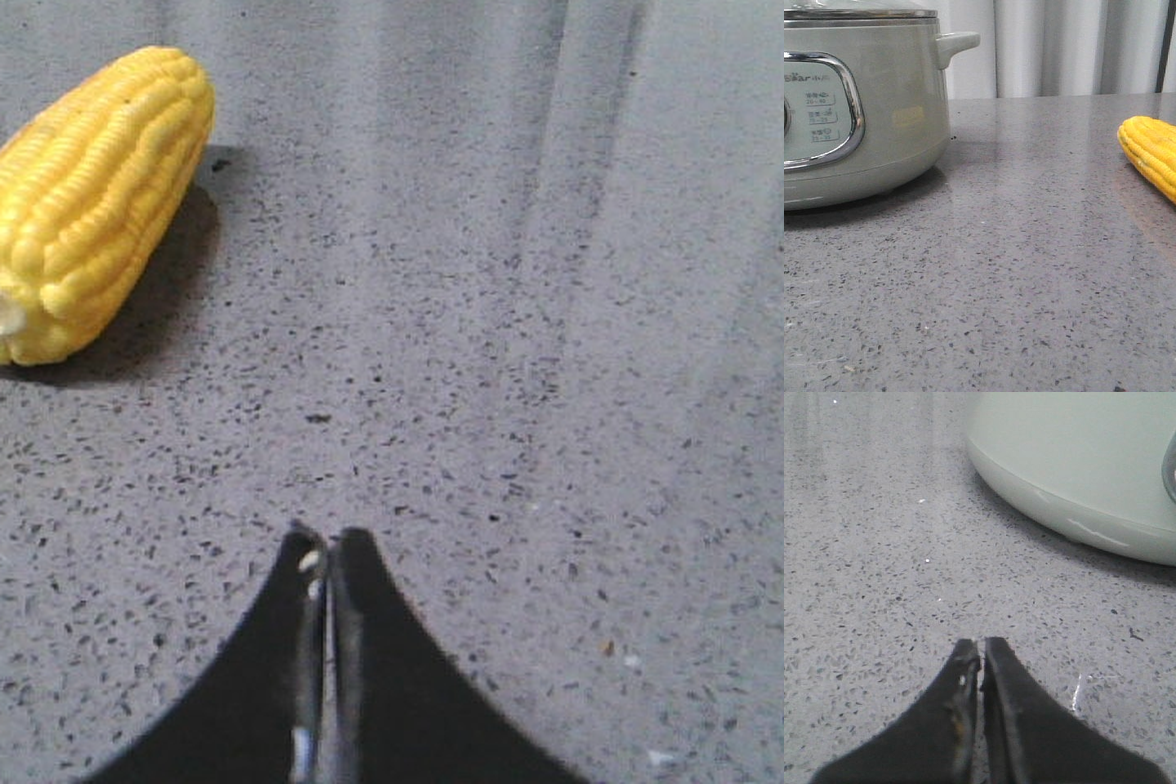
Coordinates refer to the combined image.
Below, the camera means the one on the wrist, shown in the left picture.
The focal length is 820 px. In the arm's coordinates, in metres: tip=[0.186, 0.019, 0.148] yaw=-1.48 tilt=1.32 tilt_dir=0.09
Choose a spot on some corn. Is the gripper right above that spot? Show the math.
Corn: at (63, 203)
Where the gripper would land: (333, 741)
Gap right in the image ≈ -0.062 m
Gap up in the image ≈ 0.108 m
Image right, in the arm's axes = (cos(yaw), sin(yaw)) = (cos(-1.48), sin(-1.48)) = (0.091, -0.996)
Image up, in the arm's axes = (-sin(yaw), cos(yaw)) = (0.996, 0.091)
Move = gap right * image right + gap up * image up = -0.062 * (0.091, -0.996) + 0.108 * (0.996, 0.091) = (0.102, 0.072) m
Goal = tip + move = (0.186, 0.019) + (0.102, 0.072) = (0.288, 0.091) m
Length of the move = sqrt(0.102^2 + 0.072^2) = 0.125 m
Lined up (within 0.02 m)? 0.125 >= 0.02, so no
